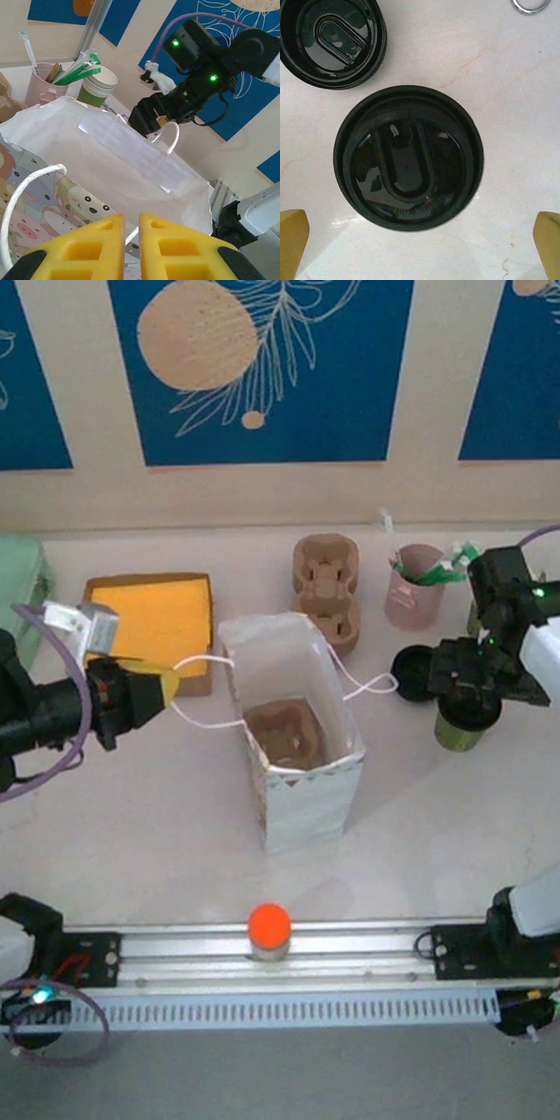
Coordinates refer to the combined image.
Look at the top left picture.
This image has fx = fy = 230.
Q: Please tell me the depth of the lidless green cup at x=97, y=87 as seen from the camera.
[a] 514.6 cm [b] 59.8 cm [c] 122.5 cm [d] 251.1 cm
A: b
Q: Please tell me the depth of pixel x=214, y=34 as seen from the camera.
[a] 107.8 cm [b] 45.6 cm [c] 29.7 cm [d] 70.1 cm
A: d
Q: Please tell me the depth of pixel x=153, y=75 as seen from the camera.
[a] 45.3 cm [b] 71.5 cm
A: a
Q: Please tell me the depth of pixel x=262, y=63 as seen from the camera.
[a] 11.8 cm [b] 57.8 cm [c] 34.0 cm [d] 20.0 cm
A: c
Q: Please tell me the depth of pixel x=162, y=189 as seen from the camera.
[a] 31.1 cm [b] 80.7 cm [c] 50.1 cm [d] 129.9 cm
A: a
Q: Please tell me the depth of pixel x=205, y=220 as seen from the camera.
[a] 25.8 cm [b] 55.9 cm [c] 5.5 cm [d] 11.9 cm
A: a
